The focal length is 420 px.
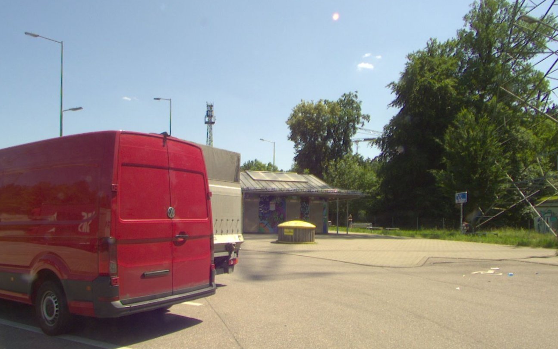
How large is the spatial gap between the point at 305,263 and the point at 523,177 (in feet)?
130

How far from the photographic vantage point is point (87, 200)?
4.93 m

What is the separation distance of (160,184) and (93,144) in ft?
3.03

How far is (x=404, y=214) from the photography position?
55.5 metres

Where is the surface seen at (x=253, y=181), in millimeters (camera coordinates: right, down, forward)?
(-1822, 500, 29879)

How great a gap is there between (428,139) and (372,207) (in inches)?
415

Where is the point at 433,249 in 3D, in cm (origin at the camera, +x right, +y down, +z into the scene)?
(675, 322, 1917)

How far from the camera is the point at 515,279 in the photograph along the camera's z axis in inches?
418

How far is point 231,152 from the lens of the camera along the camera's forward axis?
9408 mm

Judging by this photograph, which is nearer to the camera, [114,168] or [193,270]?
[114,168]

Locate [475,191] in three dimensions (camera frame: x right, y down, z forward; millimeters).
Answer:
(14413, 1303, 32734)

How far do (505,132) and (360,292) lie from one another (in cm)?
5043

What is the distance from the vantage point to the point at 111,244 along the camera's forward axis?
4.64m

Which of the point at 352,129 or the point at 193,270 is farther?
the point at 352,129

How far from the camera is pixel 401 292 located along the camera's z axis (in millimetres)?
8602

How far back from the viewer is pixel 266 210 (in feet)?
96.6

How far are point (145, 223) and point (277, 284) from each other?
5045 millimetres

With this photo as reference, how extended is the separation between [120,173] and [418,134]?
49.6 meters

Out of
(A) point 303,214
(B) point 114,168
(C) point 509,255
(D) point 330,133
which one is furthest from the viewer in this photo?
(D) point 330,133

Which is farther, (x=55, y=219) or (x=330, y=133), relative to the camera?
(x=330, y=133)

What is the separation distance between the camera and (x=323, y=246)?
19618 millimetres

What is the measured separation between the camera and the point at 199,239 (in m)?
5.86

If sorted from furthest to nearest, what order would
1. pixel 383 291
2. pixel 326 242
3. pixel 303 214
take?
1. pixel 303 214
2. pixel 326 242
3. pixel 383 291
